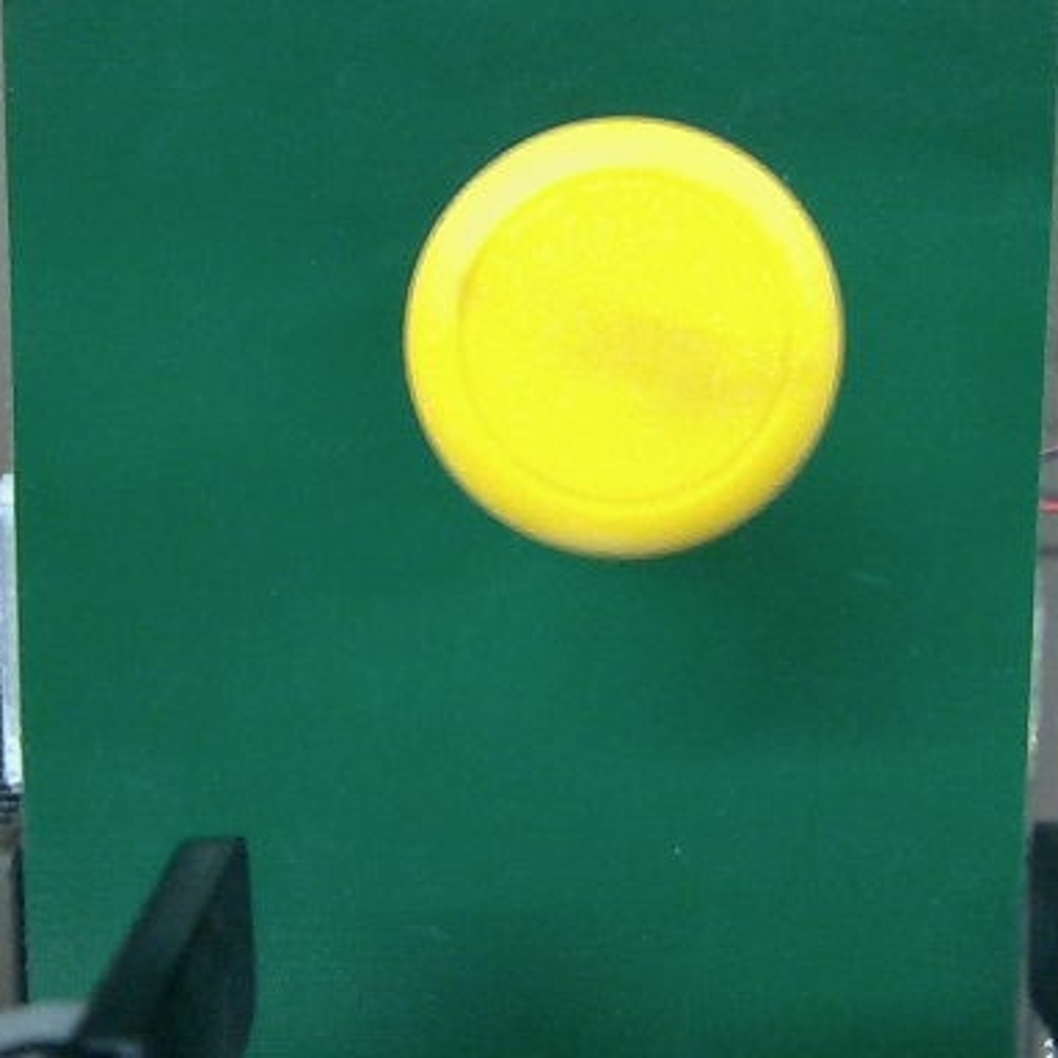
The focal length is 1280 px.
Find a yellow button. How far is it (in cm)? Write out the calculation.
Location: (626, 315)
Edge pixels: (624, 119), (624, 555)
Size in pixels = 555 − 119 = 436 px
Actual size ≈ 4.8 cm
Distance = focal length × actual size ÷ size in pixels = 1280 × 4.8 ÷ 436 = 14.1 cm
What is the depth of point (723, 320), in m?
0.14
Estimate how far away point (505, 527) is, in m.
0.18
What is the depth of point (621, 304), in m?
0.14
